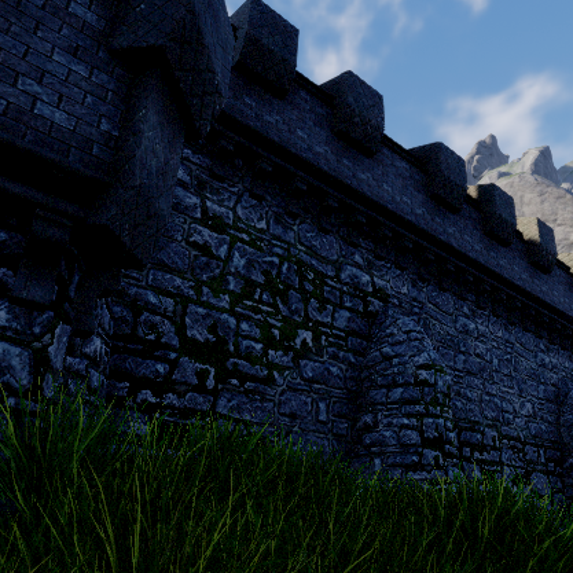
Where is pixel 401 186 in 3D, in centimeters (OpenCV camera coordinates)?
(329, -282, 1307)

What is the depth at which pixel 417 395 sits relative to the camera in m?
9.72

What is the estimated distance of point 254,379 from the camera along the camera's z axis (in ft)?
28.3

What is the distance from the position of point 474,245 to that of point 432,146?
11.3ft

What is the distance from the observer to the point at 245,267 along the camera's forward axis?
935 centimetres

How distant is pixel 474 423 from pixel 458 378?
4.65 ft

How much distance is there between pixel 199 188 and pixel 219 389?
13.5ft

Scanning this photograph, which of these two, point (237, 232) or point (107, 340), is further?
point (237, 232)

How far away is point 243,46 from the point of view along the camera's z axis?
10044mm

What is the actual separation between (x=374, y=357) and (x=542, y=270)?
34.6 feet

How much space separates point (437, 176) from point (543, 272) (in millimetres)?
7180

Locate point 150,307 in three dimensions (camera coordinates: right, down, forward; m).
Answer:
(-2.43, 0.39, 7.78)

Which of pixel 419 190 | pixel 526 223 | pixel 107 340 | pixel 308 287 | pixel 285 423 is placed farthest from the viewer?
pixel 526 223

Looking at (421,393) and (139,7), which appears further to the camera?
(421,393)

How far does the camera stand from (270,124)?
10.4 metres

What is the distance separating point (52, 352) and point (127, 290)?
344 cm

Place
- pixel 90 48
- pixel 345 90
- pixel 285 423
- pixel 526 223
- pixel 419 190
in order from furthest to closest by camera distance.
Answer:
1. pixel 526 223
2. pixel 419 190
3. pixel 345 90
4. pixel 285 423
5. pixel 90 48

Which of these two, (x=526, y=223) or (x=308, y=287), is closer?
(x=308, y=287)

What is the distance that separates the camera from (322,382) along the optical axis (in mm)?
9680

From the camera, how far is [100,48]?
490 centimetres

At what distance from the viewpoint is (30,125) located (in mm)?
4171

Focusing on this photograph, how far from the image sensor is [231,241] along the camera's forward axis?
30.7ft

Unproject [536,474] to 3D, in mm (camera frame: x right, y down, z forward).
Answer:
(8179, 6186, 14050)
